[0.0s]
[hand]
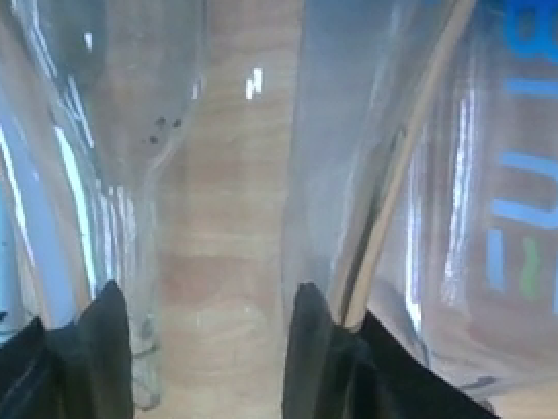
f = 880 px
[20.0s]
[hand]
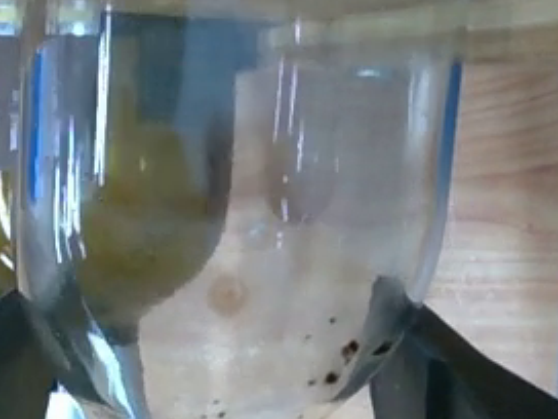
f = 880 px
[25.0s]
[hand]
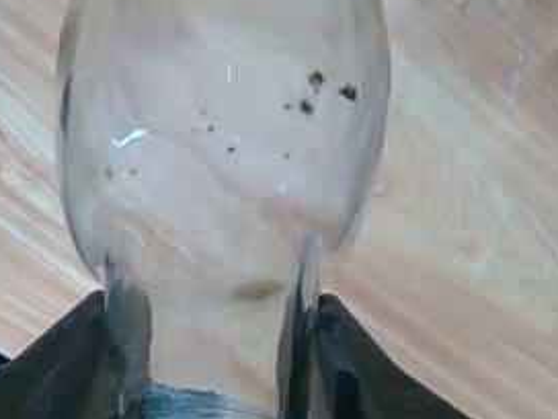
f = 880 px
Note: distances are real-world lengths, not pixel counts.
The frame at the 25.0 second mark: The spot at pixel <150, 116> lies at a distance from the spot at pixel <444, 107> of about twenty-four centimetres.
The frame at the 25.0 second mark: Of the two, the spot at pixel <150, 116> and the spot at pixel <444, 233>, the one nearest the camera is the spot at pixel <150, 116>.
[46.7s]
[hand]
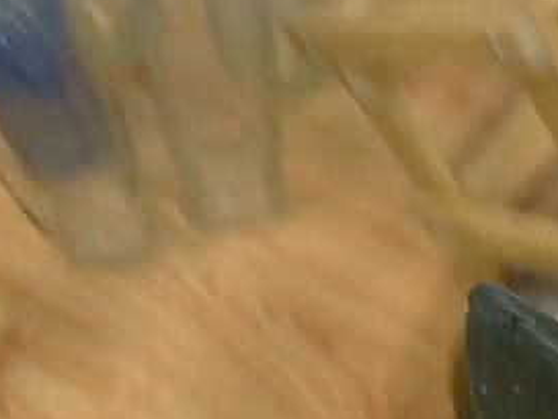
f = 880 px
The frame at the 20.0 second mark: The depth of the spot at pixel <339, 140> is ten centimetres.
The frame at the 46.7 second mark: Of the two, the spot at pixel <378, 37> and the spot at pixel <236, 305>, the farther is the spot at pixel <236, 305>.
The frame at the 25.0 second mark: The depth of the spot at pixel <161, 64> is twelve centimetres.
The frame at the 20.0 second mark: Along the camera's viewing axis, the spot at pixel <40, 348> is twelve centimetres out.
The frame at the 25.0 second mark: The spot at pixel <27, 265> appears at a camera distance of thirty-seven centimetres.
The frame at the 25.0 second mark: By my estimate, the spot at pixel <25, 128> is thirty-four centimetres from the camera.
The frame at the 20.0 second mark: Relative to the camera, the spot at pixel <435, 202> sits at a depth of twelve centimetres.
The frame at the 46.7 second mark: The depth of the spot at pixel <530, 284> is thirty-seven centimetres.
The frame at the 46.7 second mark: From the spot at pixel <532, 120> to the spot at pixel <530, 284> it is seventeen centimetres.
